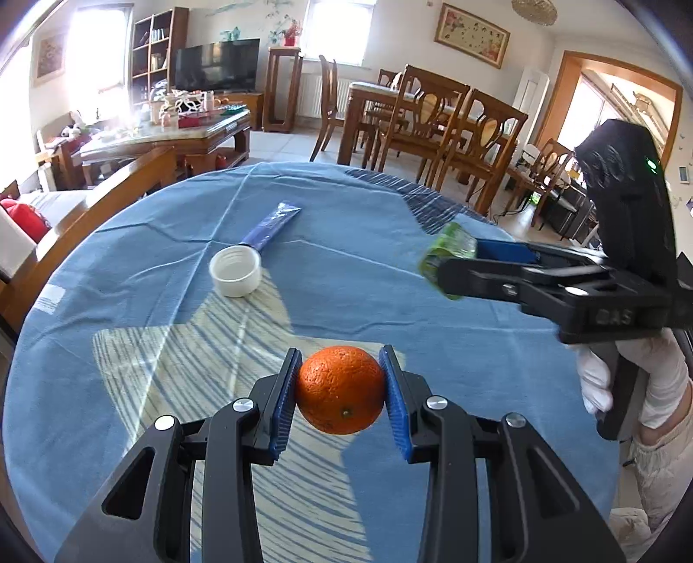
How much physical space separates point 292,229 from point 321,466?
189mm

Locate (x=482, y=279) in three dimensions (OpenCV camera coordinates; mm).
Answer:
(63, -4, 109)

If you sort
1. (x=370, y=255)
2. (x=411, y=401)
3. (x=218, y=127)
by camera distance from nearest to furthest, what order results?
(x=411, y=401)
(x=370, y=255)
(x=218, y=127)

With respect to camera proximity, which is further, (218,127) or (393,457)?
(218,127)

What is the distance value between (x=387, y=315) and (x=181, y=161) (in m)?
1.94

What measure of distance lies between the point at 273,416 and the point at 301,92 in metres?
3.69

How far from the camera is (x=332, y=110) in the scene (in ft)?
6.61

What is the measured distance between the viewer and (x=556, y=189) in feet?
7.07

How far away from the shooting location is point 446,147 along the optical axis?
5.306ft

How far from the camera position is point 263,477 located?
0.340ft

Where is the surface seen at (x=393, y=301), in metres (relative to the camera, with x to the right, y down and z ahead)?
(0.039, 0.009, 0.195)

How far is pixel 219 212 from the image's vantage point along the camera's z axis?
0.755 ft

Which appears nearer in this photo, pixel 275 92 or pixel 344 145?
pixel 344 145

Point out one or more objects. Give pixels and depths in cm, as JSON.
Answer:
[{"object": "orange", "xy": [341, 388], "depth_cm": 9.3}]

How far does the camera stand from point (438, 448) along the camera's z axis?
0.191 ft

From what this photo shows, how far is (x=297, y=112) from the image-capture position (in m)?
2.90

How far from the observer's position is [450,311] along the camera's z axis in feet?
0.65

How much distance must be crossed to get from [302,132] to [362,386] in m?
3.38
